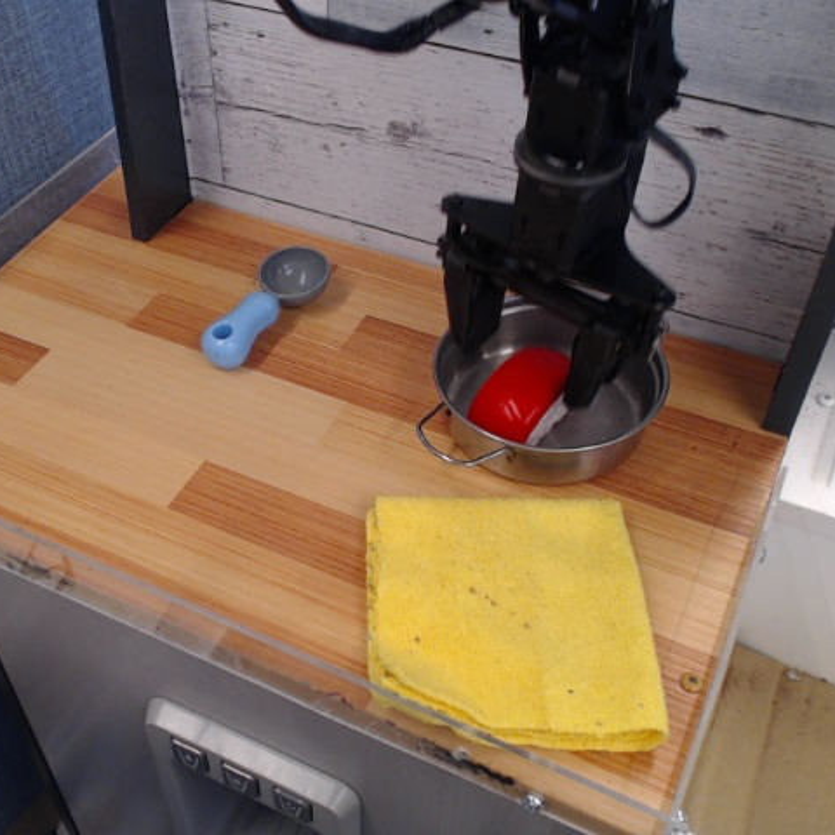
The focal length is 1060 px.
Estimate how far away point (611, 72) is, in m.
0.350
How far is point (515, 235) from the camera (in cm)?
40.7
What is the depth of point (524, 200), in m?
0.394
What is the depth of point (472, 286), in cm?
43.7
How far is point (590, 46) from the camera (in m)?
0.362
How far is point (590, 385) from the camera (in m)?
0.424
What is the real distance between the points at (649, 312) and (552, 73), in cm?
9.8
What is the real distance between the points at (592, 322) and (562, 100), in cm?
9.1
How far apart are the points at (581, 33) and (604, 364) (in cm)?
12.3
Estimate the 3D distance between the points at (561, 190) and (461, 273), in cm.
6.6
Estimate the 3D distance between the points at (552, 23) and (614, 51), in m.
0.024
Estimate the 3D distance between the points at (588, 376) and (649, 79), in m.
0.120
